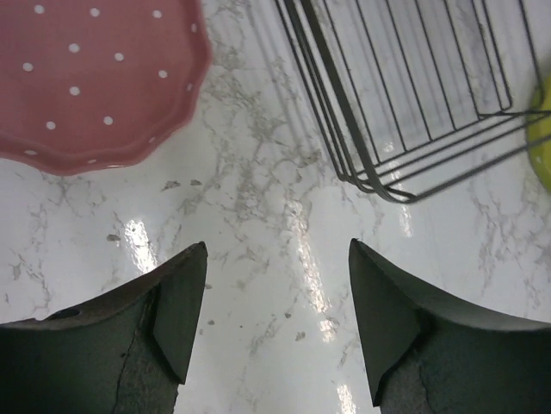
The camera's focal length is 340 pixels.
The rack at pixel (405, 95) and the pink plate at pixel (86, 78) sit about 28.4 centimeters from each other.
The real-world distance between pixel (311, 373) and pixel (227, 355) is approximately 8.6 centimeters.
The camera's distance to the rack at pixel (405, 95) comes out to 33.5 centimeters.
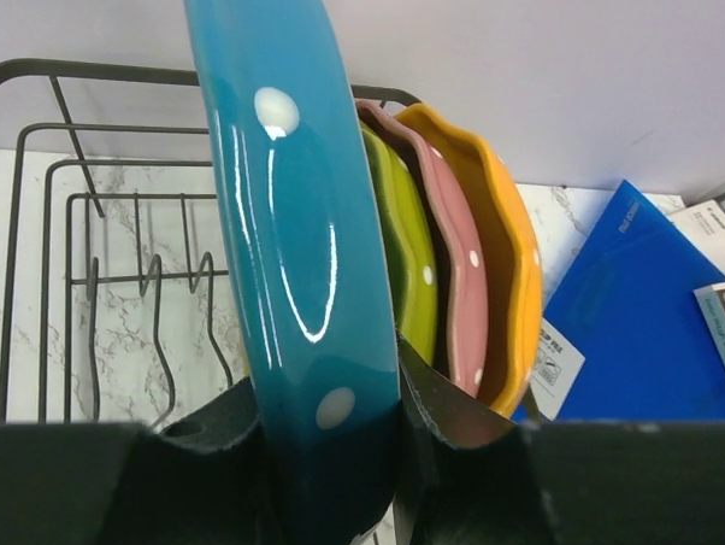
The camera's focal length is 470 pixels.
Pixel (305, 76) and the lime green plate at pixel (404, 240) sit about 9.3 centimeters from each other.
The real-world distance between the teal blue plate at pixel (295, 221) and pixel (505, 299) is approximately 12.7 centimeters.
The camera's distance to the teal blue plate at pixel (295, 221) comes out to 7.7 centimeters.
